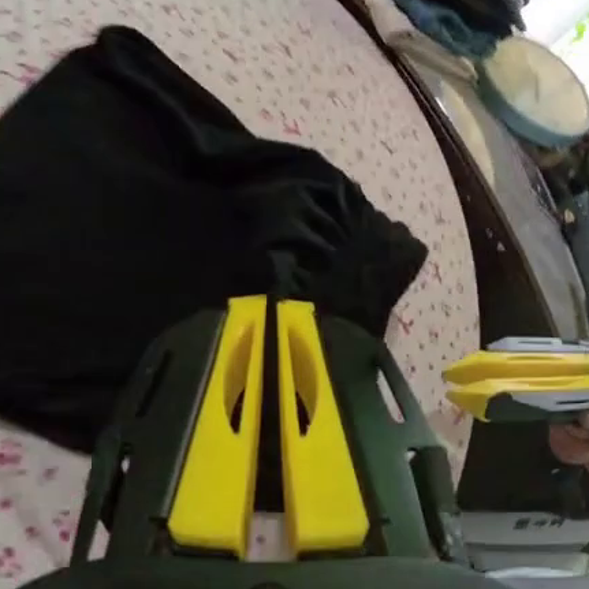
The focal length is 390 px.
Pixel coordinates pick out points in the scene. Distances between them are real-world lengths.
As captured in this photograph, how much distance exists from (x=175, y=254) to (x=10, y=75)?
8.94 inches

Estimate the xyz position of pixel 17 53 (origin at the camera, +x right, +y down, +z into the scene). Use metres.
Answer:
(-0.251, -0.224, 0.257)

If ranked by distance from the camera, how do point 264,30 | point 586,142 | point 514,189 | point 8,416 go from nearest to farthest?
point 8,416 → point 264,30 → point 514,189 → point 586,142

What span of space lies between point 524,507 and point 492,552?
133 mm

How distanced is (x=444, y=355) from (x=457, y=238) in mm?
197

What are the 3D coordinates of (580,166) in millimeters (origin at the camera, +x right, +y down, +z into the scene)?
(846, -380, 926)

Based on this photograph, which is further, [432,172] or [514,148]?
[514,148]

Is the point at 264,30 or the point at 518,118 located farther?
the point at 518,118

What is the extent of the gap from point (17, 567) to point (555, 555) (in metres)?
0.871

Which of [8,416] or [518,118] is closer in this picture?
[8,416]

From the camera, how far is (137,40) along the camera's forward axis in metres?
0.316

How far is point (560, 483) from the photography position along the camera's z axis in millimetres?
659

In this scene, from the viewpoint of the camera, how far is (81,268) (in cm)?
22.7

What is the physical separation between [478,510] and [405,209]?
31.86 inches

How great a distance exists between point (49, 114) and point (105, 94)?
0.055 meters

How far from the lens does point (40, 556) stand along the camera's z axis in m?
0.156

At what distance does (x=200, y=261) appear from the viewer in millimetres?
285

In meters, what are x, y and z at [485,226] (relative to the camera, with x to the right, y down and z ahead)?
(0.334, -0.120, 0.623)

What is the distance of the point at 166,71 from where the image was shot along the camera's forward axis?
31.4cm

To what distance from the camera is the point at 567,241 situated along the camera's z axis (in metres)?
0.838

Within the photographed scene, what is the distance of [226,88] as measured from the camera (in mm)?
379

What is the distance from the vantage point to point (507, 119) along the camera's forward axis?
851 mm

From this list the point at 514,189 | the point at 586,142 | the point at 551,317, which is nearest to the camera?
the point at 551,317
